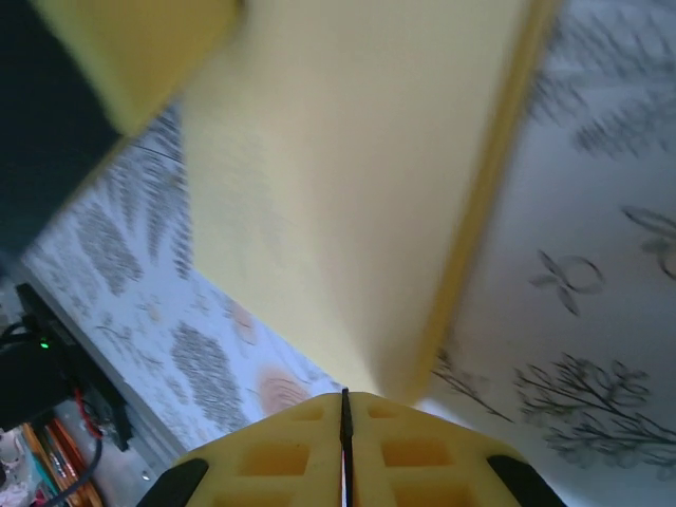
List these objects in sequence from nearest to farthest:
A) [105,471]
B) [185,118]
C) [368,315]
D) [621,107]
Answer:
1. [621,107]
2. [368,315]
3. [185,118]
4. [105,471]

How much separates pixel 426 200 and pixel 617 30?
0.122ft

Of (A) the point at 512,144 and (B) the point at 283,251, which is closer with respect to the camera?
(A) the point at 512,144

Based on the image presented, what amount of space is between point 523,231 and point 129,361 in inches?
10.39

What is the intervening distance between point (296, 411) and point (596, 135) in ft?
0.224

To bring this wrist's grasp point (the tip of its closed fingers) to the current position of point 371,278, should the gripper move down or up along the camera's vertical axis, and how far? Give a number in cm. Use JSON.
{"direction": "up", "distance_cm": 3.0}

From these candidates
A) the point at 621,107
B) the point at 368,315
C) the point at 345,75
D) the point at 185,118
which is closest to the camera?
the point at 621,107

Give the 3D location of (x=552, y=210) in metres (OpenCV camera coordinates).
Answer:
(0.033, -0.007, 0.064)

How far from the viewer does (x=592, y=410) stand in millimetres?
71

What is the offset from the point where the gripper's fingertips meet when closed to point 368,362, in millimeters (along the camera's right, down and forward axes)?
(6, -7, 13)

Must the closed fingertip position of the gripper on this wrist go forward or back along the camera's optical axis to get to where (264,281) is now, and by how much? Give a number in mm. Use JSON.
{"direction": "forward", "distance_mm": 31}

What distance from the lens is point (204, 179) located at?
0.125 meters

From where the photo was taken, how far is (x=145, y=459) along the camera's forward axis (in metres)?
0.332

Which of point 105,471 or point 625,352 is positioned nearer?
point 625,352

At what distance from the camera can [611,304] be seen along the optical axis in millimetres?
63

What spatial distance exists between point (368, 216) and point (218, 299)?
81 millimetres

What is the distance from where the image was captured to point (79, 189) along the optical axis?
73 mm

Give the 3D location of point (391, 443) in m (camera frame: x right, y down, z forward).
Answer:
(0.008, 0.032, 0.069)

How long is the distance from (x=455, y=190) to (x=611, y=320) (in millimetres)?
32

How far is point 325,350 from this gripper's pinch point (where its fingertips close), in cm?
2.5

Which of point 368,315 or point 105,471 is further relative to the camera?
point 105,471

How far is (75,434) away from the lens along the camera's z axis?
0.573 metres

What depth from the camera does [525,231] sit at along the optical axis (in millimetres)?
68

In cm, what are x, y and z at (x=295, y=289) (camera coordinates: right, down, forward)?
(-1.3, 1.0, 11.5)

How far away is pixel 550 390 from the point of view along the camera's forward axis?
2.95 inches

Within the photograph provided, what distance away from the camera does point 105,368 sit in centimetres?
31.7

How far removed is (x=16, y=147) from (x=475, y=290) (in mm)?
83
